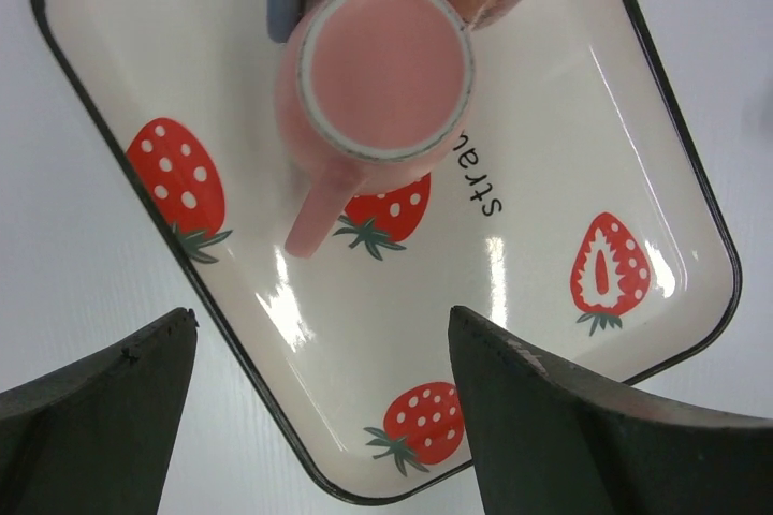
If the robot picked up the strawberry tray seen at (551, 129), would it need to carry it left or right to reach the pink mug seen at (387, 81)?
Left
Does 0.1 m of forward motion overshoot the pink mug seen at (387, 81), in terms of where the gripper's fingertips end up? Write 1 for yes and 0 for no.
1
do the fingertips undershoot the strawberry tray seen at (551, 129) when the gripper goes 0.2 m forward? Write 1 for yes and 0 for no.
0
